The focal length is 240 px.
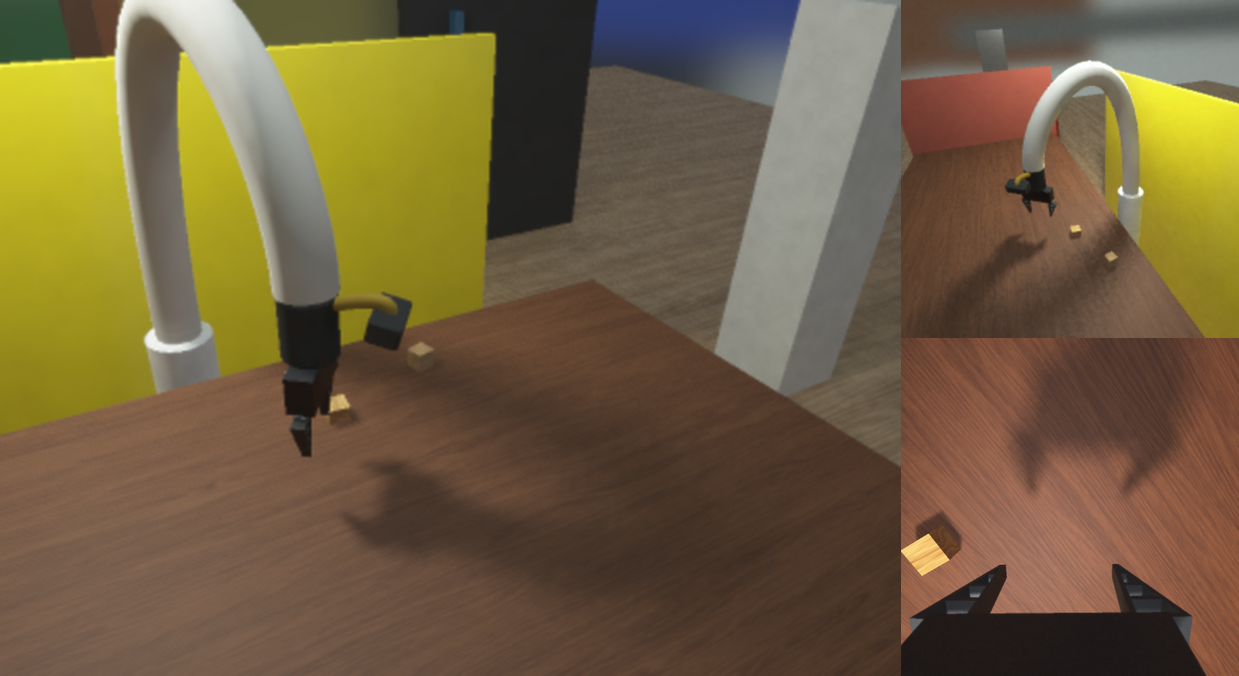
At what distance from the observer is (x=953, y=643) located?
7.9 centimetres

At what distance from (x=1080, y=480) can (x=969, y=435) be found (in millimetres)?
94

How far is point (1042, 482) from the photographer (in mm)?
199

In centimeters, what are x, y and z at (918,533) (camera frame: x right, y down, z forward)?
(-13.2, 2.3, 21.3)

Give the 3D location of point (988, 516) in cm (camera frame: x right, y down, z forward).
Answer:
(-7.0, 0.7, 20.8)

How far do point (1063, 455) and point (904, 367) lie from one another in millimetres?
131

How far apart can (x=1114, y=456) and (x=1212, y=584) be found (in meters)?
0.152

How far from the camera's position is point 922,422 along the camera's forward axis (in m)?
0.189

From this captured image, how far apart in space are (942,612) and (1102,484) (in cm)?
13.9

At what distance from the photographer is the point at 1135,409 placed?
0.599 ft

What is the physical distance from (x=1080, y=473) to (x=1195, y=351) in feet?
0.396

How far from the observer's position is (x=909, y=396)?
7.24 inches

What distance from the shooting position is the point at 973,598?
0.115 m

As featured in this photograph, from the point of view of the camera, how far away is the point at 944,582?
22.6 cm

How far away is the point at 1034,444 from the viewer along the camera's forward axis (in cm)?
19.1

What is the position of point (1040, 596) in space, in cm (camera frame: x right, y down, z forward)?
(-2.8, 8.5, 22.8)

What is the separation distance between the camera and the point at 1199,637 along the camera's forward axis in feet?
0.778

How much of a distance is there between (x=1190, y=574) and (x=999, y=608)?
0.184 meters
